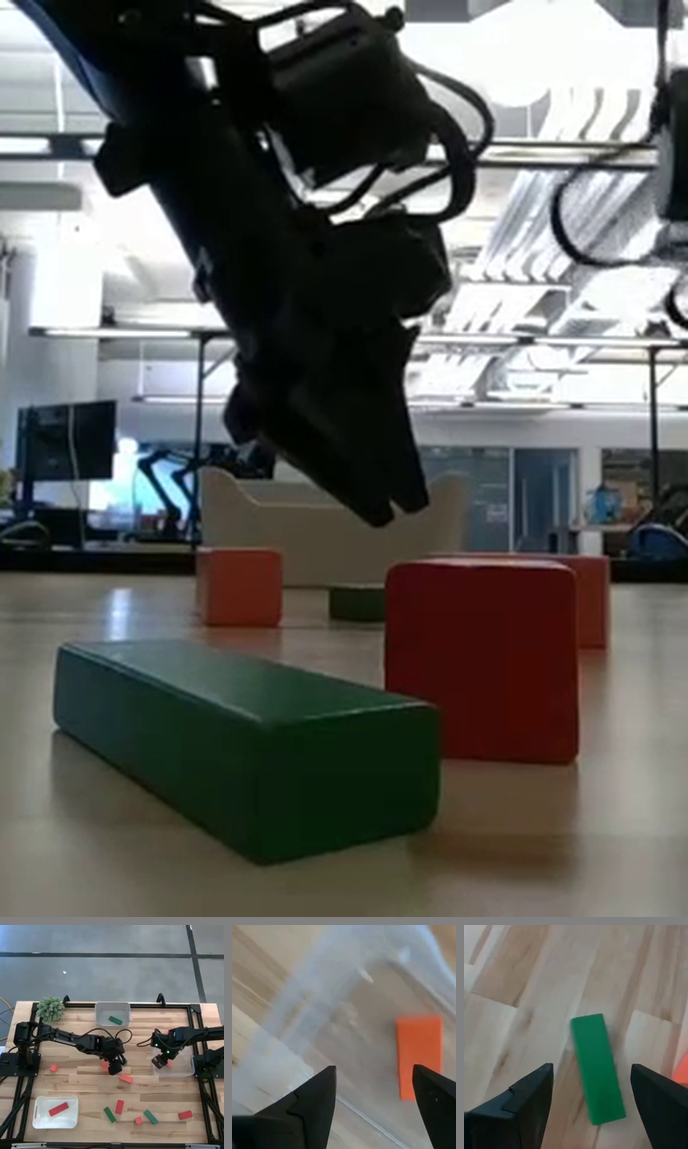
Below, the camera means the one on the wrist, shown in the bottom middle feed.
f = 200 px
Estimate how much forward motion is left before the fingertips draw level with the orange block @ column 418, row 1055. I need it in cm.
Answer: Approx. 4.4 centimetres.
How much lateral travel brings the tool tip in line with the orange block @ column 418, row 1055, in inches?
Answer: It's 1.4 inches right.
